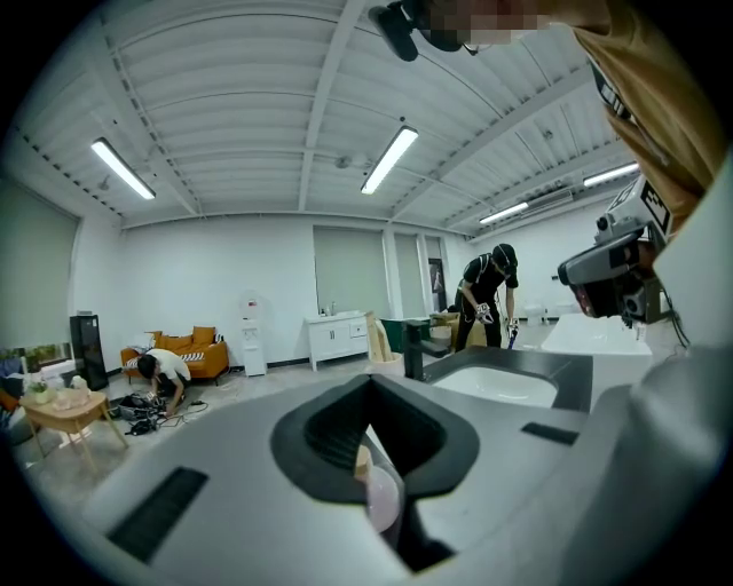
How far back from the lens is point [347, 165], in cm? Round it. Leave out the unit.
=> 163
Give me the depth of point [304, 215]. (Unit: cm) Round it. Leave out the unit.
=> 291
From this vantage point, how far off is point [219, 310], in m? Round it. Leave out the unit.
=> 2.23
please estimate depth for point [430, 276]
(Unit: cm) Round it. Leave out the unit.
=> 421
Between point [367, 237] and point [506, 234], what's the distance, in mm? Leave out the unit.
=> 3803
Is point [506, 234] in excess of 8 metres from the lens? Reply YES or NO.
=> NO
